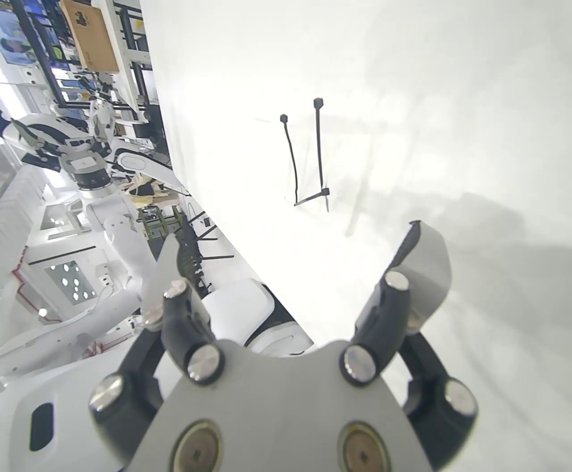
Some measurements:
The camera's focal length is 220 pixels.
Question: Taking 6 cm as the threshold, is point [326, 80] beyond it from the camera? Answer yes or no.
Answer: Yes

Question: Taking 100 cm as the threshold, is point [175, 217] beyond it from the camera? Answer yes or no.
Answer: Yes

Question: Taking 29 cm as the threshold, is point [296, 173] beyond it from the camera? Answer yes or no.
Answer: No

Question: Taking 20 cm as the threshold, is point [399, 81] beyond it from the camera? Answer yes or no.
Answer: No

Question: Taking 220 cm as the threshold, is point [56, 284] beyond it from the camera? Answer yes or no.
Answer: Yes

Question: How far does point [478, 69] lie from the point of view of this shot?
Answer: Roughly 9.2 cm

